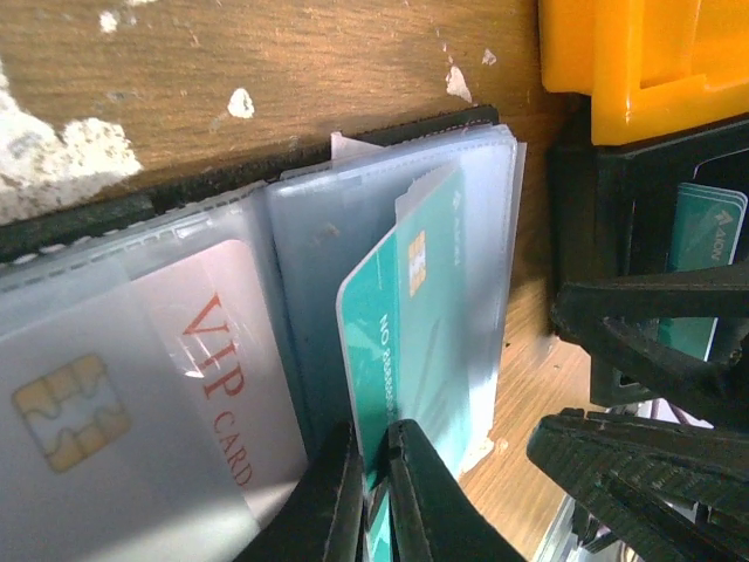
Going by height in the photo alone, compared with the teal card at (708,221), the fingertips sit lower.
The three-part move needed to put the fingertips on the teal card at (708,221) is 10.8 cm right, 2.7 cm up and 7.1 cm forward.
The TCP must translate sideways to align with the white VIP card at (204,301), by 2.3 cm left.
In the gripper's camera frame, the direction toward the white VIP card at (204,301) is up.
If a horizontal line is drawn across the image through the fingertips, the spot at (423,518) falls below it.
